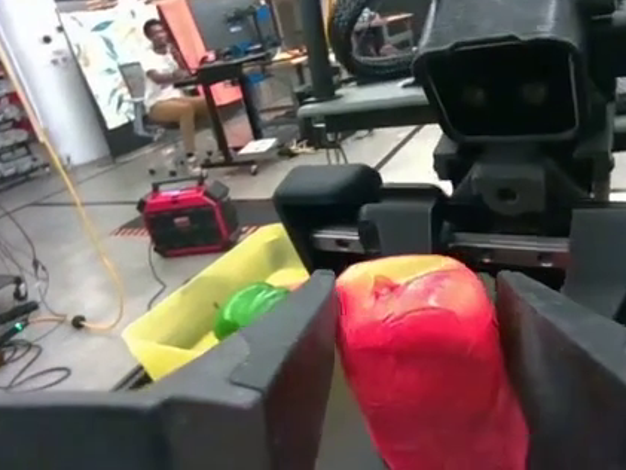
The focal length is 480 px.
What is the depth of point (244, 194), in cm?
377.7
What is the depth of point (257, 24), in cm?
397.4
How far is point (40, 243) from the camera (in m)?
3.604
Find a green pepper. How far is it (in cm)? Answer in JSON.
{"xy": [256, 298], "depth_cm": 48.0}
